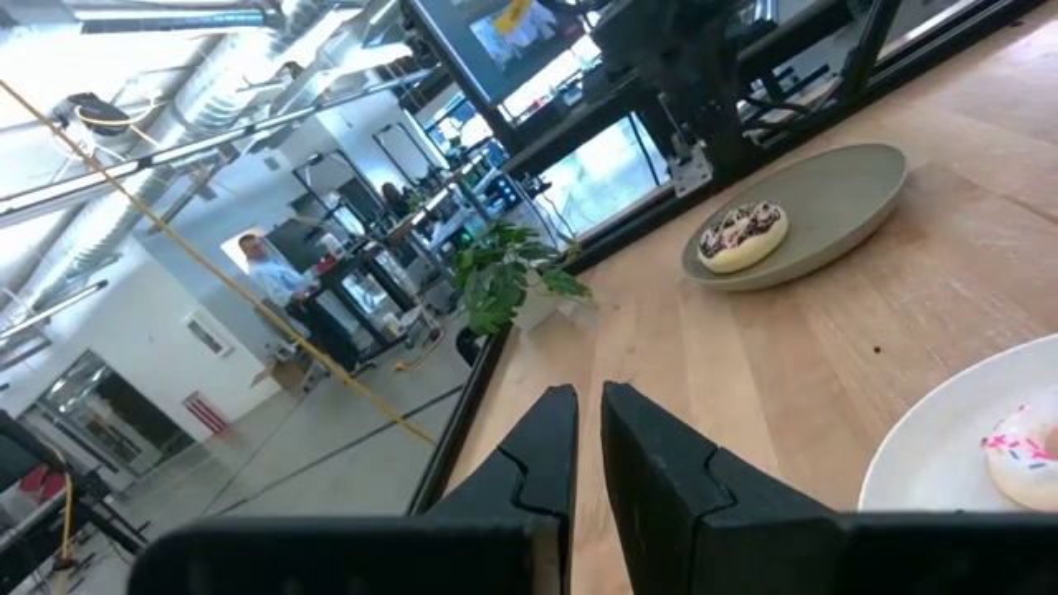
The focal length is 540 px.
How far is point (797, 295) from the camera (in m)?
0.386
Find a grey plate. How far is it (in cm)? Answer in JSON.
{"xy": [835, 189], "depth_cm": 46.0}
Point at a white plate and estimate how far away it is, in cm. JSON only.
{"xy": [928, 476], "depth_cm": 22.5}
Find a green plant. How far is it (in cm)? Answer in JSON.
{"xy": [505, 253], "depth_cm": 64.9}
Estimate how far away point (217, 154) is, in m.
4.037
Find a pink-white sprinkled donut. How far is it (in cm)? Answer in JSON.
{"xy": [1019, 447], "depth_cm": 20.2}
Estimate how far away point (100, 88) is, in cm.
313.2
